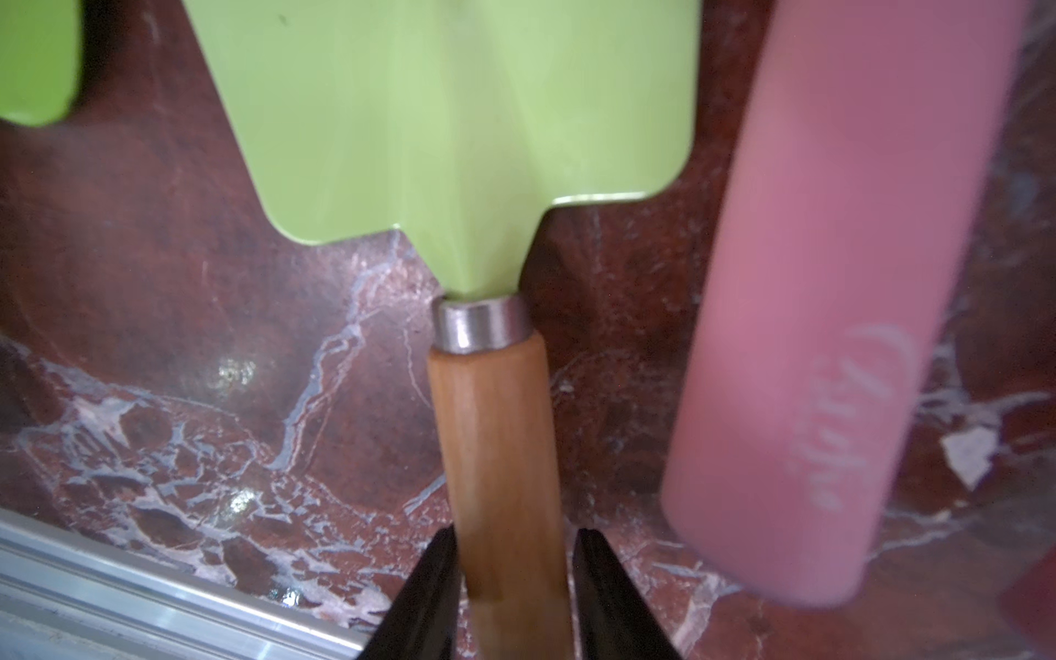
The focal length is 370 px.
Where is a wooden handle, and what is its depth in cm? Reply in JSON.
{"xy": [493, 386], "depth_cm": 6.3}
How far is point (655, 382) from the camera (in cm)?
8.2
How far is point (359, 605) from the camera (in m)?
0.136
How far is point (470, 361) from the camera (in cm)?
6.3
